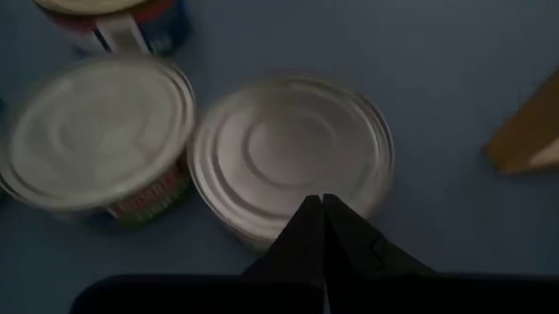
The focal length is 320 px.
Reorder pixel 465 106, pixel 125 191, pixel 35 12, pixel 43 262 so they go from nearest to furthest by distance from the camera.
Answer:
pixel 125 191, pixel 43 262, pixel 465 106, pixel 35 12

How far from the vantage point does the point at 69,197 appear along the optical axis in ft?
0.401

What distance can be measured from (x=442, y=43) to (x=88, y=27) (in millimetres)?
217

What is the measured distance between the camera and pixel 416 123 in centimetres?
17.9

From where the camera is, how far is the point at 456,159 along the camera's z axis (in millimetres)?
167

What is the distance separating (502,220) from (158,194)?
0.161 m

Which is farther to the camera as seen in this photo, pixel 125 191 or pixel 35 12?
pixel 35 12

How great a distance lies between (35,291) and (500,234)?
0.211m

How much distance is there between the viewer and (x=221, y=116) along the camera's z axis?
0.442 feet

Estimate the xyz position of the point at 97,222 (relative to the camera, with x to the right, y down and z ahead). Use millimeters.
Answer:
(-77, 28, 135)

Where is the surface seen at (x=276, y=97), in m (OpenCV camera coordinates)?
(-0.001, -0.026, 0.137)

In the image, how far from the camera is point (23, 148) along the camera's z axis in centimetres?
13.3

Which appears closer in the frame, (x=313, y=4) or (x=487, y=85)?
(x=487, y=85)

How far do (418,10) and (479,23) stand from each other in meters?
0.043

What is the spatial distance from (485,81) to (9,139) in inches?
9.94

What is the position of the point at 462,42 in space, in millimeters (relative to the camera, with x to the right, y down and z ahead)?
(125, -78, 211)

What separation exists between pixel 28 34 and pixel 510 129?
30.1 centimetres

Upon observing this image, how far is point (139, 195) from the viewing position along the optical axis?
129mm

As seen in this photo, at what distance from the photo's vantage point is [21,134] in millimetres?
136

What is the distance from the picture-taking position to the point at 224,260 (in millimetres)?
144

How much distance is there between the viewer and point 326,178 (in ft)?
0.405

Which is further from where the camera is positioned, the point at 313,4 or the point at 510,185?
the point at 313,4

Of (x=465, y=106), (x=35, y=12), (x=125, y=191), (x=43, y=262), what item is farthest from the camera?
(x=35, y=12)
